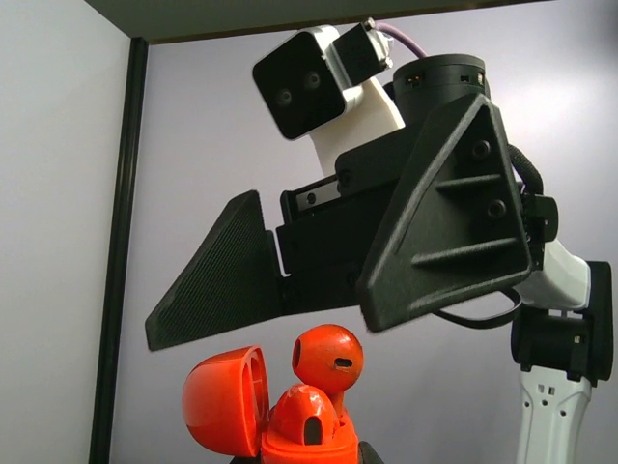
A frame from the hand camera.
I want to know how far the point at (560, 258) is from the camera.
approx. 37.5 centimetres

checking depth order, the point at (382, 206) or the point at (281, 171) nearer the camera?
the point at (382, 206)

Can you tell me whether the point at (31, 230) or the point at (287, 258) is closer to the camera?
the point at (287, 258)

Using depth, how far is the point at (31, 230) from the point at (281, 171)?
approx. 46.2 centimetres

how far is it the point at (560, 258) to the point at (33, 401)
approx. 86.0 centimetres

